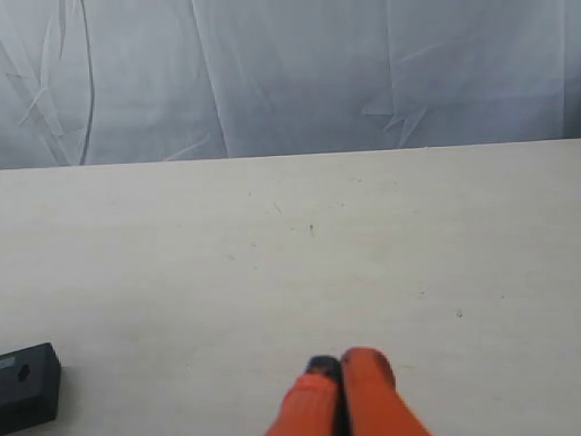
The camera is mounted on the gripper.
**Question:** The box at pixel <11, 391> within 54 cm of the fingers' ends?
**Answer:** Yes

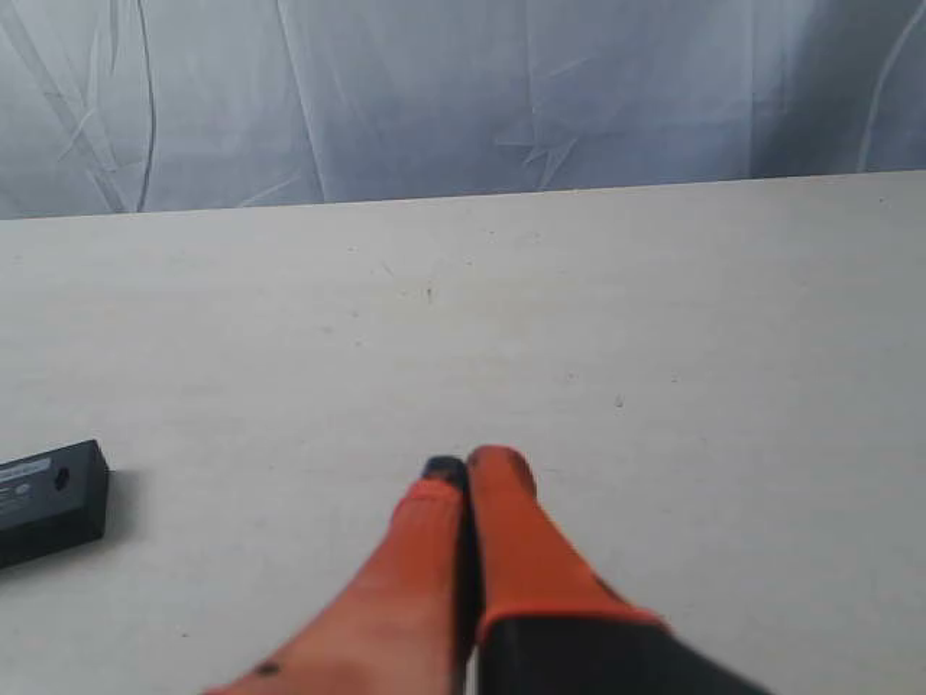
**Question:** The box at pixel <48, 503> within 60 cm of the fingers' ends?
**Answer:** Yes

